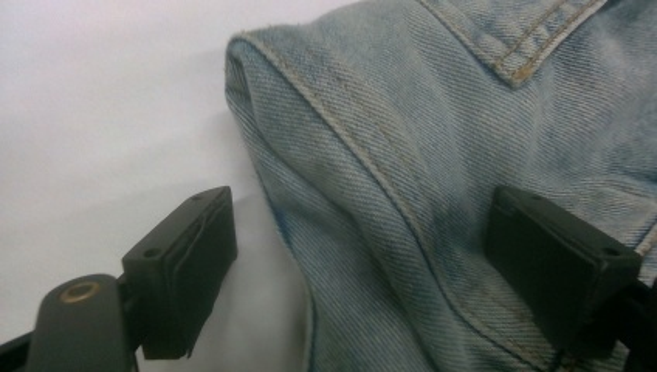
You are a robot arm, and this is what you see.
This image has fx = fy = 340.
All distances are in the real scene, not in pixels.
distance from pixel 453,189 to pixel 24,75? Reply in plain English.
Measured point to point, pixel 453,189 and pixel 24,75 are 5.2 in apart.
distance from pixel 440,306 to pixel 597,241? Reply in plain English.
Measured point to point, pixel 440,306 and pixel 597,241 are 1.3 in apart.
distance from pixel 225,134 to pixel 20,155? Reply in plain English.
Measured point to point, pixel 225,134 and pixel 20,155 are 2.3 in apart.
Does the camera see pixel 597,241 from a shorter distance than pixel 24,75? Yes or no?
Yes
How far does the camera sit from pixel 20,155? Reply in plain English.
In camera coordinates, pixel 20,155 has a depth of 3.8 in.
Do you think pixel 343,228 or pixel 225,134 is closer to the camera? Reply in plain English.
Weighing pixel 343,228 against pixel 225,134 for camera distance, the nearer is pixel 343,228.
